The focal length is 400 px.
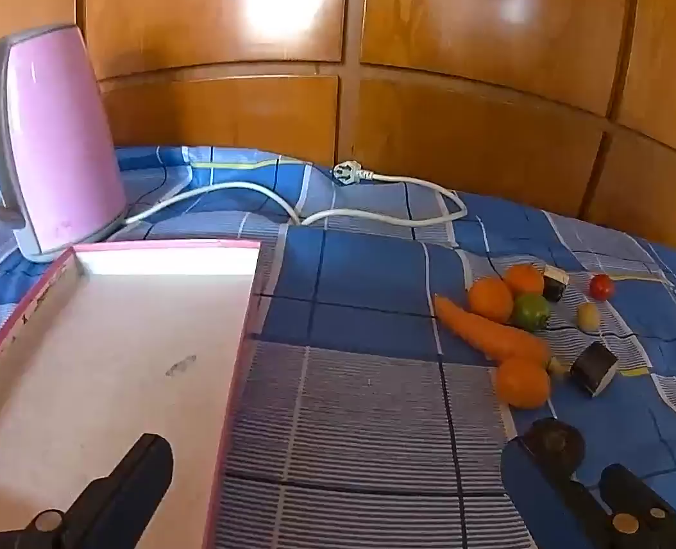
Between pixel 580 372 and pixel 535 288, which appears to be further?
pixel 535 288

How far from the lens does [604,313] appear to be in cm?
32.8

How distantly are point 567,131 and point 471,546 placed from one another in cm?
53.6

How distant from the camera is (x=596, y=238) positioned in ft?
1.53

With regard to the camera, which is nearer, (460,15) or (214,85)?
(460,15)

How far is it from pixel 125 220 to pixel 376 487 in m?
0.38

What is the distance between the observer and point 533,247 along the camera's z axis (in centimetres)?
41.1

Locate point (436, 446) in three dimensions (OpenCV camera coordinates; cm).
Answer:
(5.6, 9.6, 20.2)

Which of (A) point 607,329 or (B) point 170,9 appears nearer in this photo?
(A) point 607,329

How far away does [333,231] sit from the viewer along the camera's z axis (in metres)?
0.36

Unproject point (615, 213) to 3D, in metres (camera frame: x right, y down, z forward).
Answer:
(0.453, -0.115, 0.526)

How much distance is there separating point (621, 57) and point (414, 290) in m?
0.48

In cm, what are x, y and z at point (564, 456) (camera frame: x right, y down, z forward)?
(12.6, 9.7, 17.5)

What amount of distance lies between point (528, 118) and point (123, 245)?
51.0 centimetres

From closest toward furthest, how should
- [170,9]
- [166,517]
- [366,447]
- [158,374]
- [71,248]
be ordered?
[166,517]
[366,447]
[158,374]
[71,248]
[170,9]

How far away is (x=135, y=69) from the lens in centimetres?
43.7

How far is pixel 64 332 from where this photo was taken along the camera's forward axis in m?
0.25

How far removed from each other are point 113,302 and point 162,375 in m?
0.10

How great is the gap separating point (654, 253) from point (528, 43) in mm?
361

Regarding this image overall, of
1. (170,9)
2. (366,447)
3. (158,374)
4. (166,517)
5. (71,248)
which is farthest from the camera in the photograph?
(170,9)

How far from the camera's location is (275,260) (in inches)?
13.25

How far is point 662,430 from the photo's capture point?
0.668 ft

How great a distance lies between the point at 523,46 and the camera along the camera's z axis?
0.41 meters
